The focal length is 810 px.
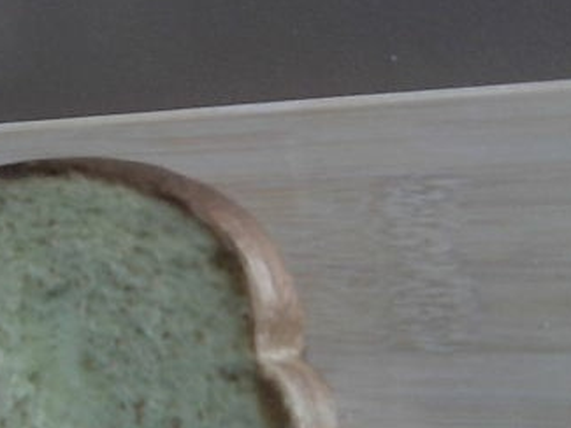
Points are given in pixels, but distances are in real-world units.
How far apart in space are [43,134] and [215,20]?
5.0cm

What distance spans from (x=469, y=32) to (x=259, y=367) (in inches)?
3.58

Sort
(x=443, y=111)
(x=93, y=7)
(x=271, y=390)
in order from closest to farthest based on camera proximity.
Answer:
(x=271, y=390), (x=443, y=111), (x=93, y=7)

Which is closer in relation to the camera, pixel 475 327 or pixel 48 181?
pixel 48 181

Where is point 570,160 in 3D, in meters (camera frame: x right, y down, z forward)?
(0.058, -0.011, 0.172)

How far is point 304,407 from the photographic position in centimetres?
14.6

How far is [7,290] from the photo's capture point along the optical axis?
0.156 metres

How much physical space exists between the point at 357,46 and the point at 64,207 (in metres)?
0.080

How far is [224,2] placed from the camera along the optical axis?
19.2 cm

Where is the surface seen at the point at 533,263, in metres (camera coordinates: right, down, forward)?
(0.051, 0.010, 0.176)

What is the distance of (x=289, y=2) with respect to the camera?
190 mm

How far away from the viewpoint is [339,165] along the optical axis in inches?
7.06

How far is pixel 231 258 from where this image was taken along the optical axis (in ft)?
0.474

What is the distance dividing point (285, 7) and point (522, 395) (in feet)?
0.331

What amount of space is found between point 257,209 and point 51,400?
0.061 metres

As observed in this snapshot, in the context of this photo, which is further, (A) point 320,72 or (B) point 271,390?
(A) point 320,72

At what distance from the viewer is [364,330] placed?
184 mm

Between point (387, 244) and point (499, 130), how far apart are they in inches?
1.32

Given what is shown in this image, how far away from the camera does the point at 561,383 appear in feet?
0.589

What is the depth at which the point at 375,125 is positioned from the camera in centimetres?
17.7

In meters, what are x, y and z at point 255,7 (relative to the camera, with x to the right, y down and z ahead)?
(-0.007, -0.049, 0.191)

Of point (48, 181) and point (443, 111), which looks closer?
point (48, 181)

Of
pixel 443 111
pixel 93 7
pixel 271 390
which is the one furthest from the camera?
pixel 93 7
